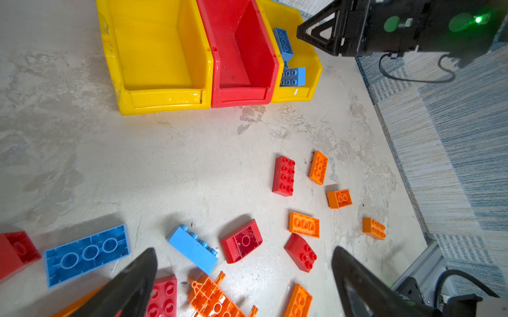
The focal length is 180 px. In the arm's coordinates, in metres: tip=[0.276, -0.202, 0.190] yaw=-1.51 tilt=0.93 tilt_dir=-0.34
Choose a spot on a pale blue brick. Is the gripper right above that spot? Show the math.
Pale blue brick: pixel (192, 250)
Spot straight below the gripper: (191, 238)
Offset right in the picture ≈ 0.003 m
Offset up in the picture ≈ -0.012 m
Picture right, in the arm's axes = (cos(yaw), sin(yaw)) = (cos(-1.51), sin(-1.51)) = (0.061, -0.998)
Picture up, in the arm's axes = (-sin(yaw), cos(yaw)) = (0.998, 0.061)
Move = offset right * picture right + offset up * picture up = 0.003 * (0.061, -0.998) + (-0.012) * (0.998, 0.061) = (-0.012, -0.004) m
Target = tip + move = (0.276, -0.202) + (-0.012, -0.004) = (0.264, -0.206) m
Distance to move = sqrt((-0.012)^2 + (-0.004)^2) = 0.013 m
Lined up (within 0.02 m)? 0.013 < 0.02, so yes
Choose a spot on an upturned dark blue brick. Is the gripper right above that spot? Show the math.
Upturned dark blue brick: pixel (86, 252)
Spot straight below the gripper: (191, 238)
Offset right in the picture ≈ -0.099 m
Offset up in the picture ≈ -0.011 m
Picture right, in the arm's axes = (cos(yaw), sin(yaw)) = (cos(-1.51), sin(-1.51)) = (0.061, -0.998)
Picture up, in the arm's axes = (-sin(yaw), cos(yaw)) = (0.998, 0.061)
Move = offset right * picture right + offset up * picture up = -0.099 * (0.061, -0.998) + (-0.011) * (0.998, 0.061) = (-0.017, 0.098) m
Target = tip + move = (0.276, -0.202) + (-0.017, 0.098) = (0.259, -0.104) m
Distance to move = sqrt((-0.017)^2 + 0.098^2) = 0.099 m
Lined up (within 0.02 m)? 0.099 >= 0.02, so no
